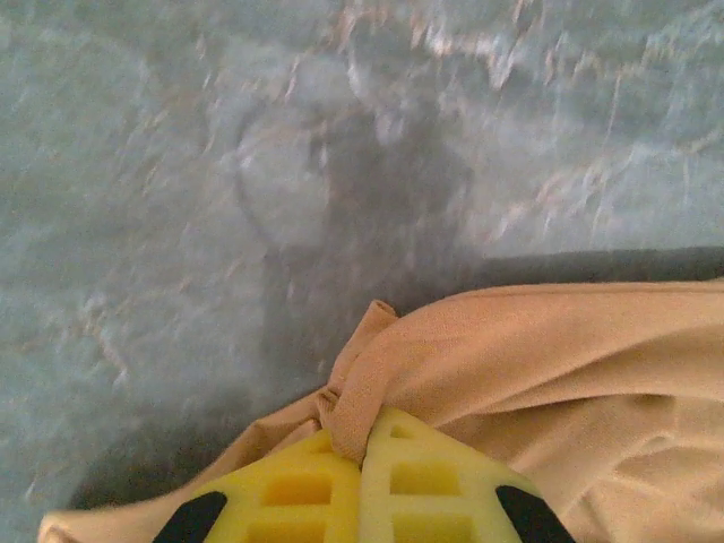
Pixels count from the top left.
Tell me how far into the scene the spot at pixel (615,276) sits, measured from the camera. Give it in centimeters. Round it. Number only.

10

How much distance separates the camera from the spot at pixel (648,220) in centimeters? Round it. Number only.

10

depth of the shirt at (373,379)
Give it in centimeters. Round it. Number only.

8

